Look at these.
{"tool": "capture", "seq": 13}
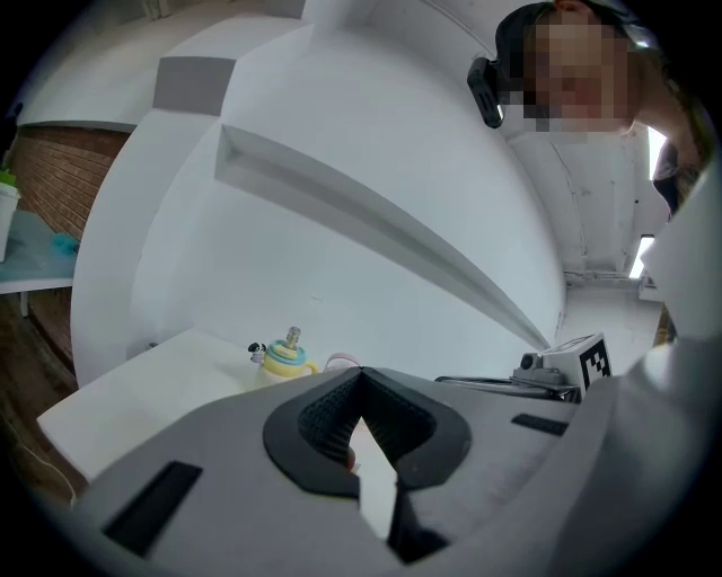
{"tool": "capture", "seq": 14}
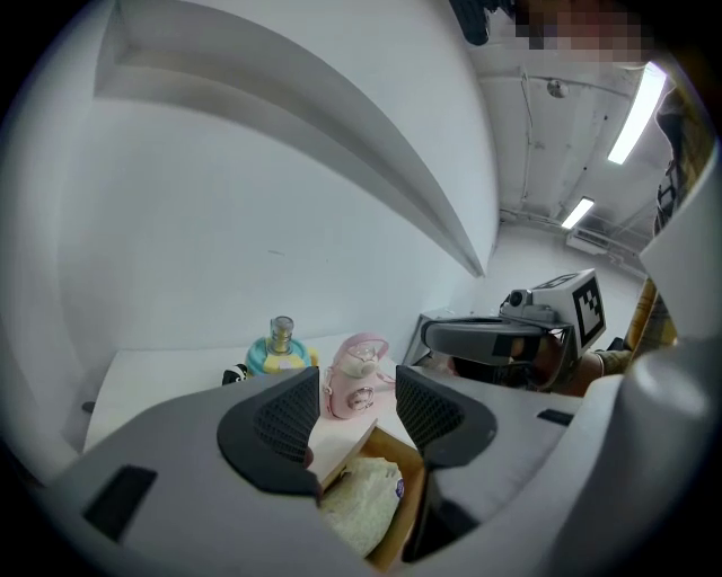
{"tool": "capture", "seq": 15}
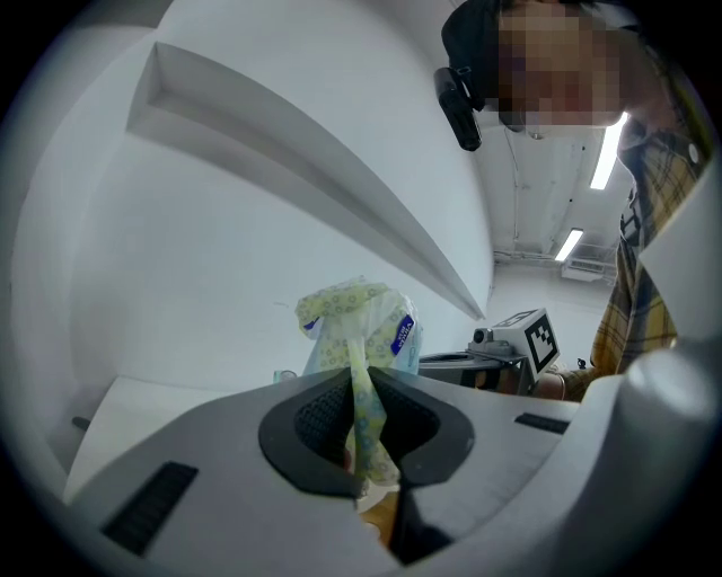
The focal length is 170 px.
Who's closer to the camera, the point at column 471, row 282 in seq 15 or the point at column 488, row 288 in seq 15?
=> The point at column 471, row 282 in seq 15.
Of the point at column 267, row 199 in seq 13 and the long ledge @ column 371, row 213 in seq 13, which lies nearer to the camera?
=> The point at column 267, row 199 in seq 13.
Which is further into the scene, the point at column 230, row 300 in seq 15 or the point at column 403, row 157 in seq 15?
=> The point at column 403, row 157 in seq 15.
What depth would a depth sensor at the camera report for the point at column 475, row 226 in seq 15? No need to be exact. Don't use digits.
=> One hundred thirty-eight centimetres.
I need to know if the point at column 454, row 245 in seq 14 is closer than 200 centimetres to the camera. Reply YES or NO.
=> YES.
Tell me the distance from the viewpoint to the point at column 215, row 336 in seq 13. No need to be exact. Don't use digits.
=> Fifty-one centimetres.
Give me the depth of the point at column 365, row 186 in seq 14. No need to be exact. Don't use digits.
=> Fifty-six centimetres.
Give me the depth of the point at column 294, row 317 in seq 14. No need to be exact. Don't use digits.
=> Fifty-three centimetres.
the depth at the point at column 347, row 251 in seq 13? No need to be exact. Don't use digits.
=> Sixty-eight centimetres.
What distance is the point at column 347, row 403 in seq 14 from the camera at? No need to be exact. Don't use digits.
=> Twenty-nine centimetres.
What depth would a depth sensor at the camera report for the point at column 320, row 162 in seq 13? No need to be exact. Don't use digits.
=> Forty-seven centimetres.
